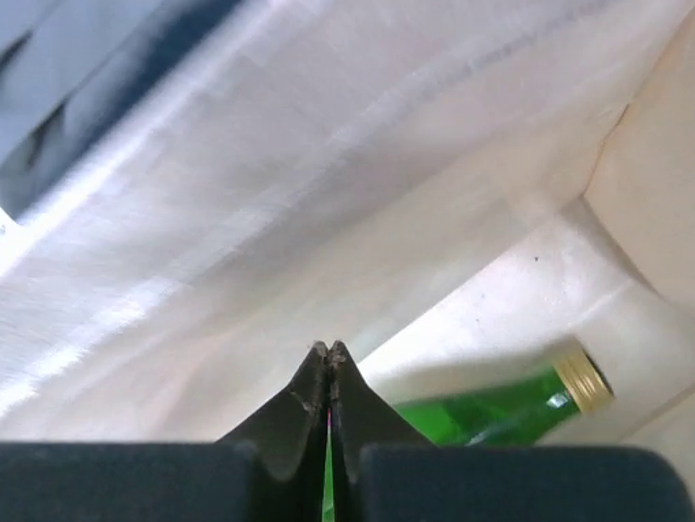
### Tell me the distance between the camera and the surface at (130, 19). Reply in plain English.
295 millimeters or so.

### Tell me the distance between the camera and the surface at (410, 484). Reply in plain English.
32 millimeters or so.

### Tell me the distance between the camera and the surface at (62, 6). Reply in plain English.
301 millimeters or so.

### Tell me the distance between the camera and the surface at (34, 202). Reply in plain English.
340 millimeters or so.

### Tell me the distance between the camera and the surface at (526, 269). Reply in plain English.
274 millimeters or so.

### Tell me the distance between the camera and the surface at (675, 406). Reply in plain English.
260 millimeters or so.

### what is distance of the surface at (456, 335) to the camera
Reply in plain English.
289 millimeters, roughly.

